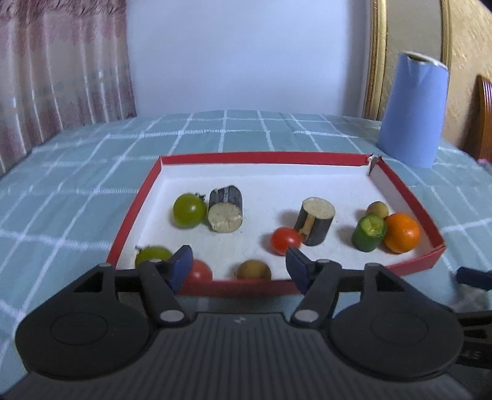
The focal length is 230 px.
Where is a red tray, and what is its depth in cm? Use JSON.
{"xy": [403, 190], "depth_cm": 24.0}
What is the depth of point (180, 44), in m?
0.937
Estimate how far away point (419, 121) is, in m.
0.324
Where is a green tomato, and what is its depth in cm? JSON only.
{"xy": [188, 210], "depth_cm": 21.4}
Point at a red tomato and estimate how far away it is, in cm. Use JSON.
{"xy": [284, 240], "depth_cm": 19.3}
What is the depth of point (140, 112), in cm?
120.0
